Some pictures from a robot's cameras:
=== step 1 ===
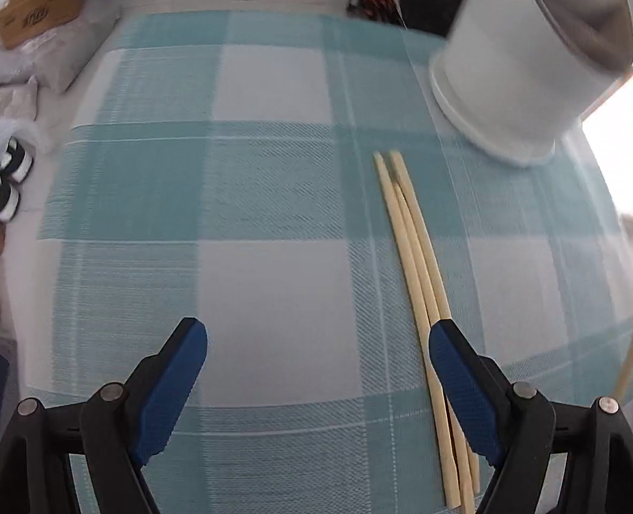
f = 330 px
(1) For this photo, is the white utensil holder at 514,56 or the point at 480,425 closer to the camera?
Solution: the point at 480,425
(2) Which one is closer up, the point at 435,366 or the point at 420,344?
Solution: the point at 435,366
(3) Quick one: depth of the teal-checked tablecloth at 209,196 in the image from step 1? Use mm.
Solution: approx. 152 mm
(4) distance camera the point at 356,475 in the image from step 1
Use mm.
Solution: approx. 124 mm
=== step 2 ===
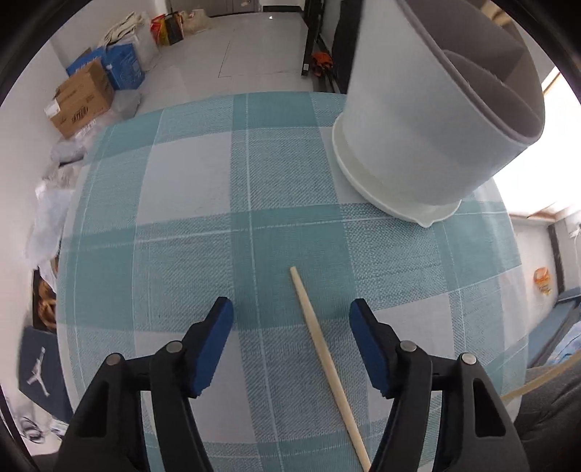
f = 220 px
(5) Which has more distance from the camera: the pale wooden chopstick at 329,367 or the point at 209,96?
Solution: the point at 209,96
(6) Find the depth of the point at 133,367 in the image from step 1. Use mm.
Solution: approx. 120 mm
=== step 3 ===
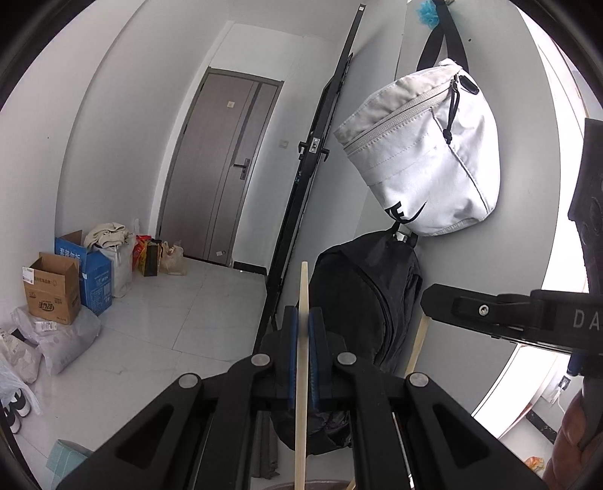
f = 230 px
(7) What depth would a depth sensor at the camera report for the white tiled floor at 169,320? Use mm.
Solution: approx. 1096 mm
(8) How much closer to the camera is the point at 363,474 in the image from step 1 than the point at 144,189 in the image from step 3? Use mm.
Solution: 1538 mm
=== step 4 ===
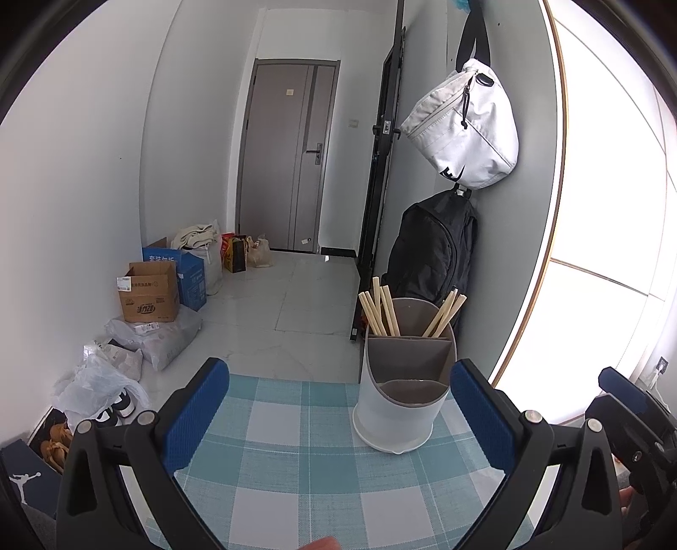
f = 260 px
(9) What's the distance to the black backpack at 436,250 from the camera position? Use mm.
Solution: approx. 482 mm
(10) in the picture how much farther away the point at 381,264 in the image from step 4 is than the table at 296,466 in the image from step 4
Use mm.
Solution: approx. 1208 mm
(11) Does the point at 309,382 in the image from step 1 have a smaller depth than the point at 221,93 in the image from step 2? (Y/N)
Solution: Y
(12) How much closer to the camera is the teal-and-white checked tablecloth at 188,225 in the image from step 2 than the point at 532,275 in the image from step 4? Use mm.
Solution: 212 mm
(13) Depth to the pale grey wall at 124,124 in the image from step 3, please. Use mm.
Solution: approx. 994 mm
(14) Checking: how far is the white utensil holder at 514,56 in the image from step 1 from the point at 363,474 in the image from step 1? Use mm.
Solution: approx. 217 mm
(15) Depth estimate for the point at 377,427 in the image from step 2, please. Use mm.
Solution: approx. 107 mm
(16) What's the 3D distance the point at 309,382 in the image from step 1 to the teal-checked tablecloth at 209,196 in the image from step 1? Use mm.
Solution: approx. 98 mm
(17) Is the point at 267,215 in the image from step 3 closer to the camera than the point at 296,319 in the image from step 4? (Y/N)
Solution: N
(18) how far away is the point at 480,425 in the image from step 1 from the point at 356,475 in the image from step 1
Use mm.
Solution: approx. 80 mm
